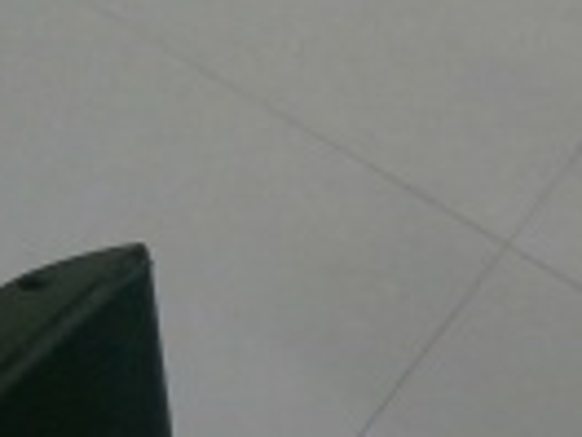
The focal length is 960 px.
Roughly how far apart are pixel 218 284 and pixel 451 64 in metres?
0.07

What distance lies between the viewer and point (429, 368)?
19.0 cm

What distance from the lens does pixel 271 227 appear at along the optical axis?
0.722ft

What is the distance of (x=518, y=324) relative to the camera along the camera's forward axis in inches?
7.40

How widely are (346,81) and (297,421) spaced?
8.3 centimetres

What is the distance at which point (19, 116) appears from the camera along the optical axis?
262 mm

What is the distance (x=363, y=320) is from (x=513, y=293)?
0.03 metres

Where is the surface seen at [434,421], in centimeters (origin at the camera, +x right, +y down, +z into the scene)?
(2.8, 3.9, 18.5)

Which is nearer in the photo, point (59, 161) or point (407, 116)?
point (407, 116)

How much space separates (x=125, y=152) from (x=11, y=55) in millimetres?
52

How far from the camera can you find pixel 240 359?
20.7 centimetres

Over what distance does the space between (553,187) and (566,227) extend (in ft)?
0.03

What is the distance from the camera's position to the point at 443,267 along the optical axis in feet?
0.66

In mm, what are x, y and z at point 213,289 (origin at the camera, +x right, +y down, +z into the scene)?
(-15, 15, 218)

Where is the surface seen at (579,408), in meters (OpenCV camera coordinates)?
(0.054, 0.036, 0.175)

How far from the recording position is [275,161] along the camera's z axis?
0.23 m

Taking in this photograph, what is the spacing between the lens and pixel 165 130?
0.802 feet

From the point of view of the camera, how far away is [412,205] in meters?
0.21
